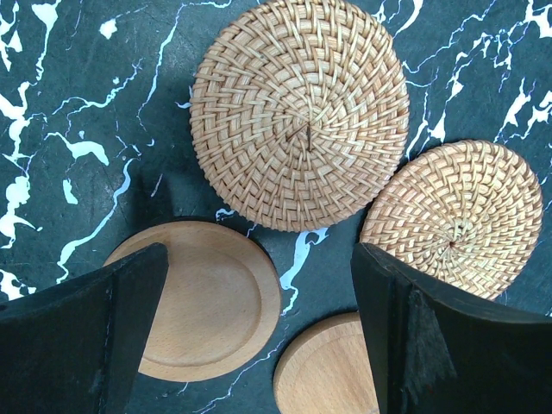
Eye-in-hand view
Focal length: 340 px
Query: depth from camera for the spot at (x=471, y=212)
A. 8.6 cm
B. 17.8 cm
C. 37.0 cm
Result: B
Query: Please compare the spot at (x=71, y=188) and the spot at (x=438, y=287) and say which is nearer to the camera.
A. the spot at (x=438, y=287)
B. the spot at (x=71, y=188)
Result: A
Query: How far into the scene is the spot at (x=119, y=290), counting from the camera?
A. 1.4 cm
B. 5.3 cm
C. 10.1 cm
D. 2.7 cm
Result: C
Query: Looking at this photo, would you say the spot at (x=63, y=256) is nearer to the camera than the spot at (x=121, y=340)?
A. No
B. Yes
Result: A
Query: More than 10 cm between the camera and the spot at (x=386, y=170)?
A. Yes
B. No
Result: A
Query: How far off is the spot at (x=119, y=290) from the spot at (x=438, y=287)?
A. 13.1 cm
B. 9.2 cm
C. 6.4 cm
D. 18.7 cm
Result: B
